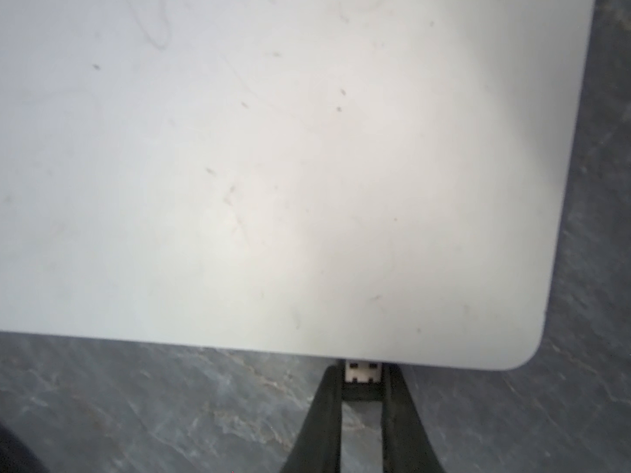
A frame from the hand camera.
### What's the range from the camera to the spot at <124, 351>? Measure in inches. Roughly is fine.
~5 in

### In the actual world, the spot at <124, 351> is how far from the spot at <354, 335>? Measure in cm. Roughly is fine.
~8 cm

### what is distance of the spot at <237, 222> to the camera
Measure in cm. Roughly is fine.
~8 cm

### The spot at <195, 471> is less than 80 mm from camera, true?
No

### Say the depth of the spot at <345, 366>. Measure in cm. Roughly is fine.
~10 cm

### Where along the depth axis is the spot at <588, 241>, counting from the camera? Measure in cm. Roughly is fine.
~7 cm

